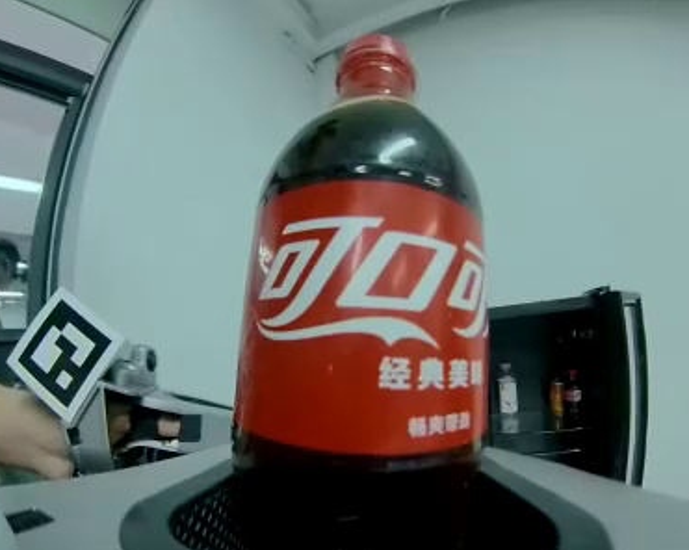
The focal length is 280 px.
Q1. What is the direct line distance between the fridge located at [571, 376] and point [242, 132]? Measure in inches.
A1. 55.9 in.

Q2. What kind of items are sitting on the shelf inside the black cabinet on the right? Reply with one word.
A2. Drinks

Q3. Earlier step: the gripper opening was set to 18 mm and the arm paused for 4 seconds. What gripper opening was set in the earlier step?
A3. The gripper opening was set to 18 mm.

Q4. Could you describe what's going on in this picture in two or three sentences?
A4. A large bottle of dark drink with a red label and white Chinese lettering stands right in front of the camera. Behind it are pale walls and a small black open-fronted cabinet holding a few drinks, while on the left a hand is near a device carrying a black-and-white square marker. A window or glass door is at the left edge.

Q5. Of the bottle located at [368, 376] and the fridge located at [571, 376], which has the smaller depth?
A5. The bottle.

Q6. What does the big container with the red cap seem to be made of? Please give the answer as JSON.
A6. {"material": "plastic"}

